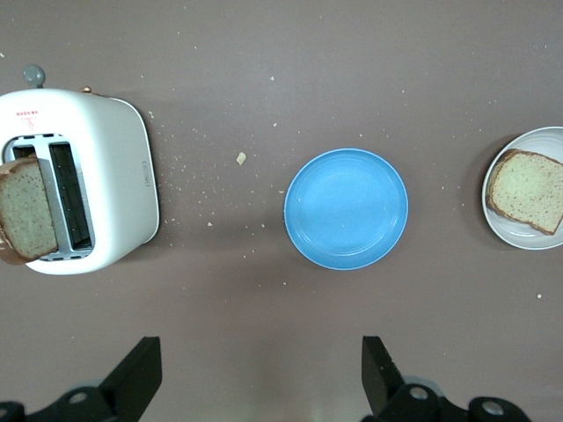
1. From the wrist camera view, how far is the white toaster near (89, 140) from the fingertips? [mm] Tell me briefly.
Roughly 342 millimetres.
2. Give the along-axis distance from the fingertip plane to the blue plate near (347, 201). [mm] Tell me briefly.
Approximately 402 millimetres.
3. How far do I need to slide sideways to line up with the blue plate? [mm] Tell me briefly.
Best guess: 113 millimetres to the right.
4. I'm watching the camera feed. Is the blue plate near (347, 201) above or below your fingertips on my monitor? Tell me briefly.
The blue plate near (347, 201) appears above the fingertips in the camera image.
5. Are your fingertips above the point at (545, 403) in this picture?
Yes.
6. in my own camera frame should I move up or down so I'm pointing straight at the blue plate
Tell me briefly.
Looks like up.
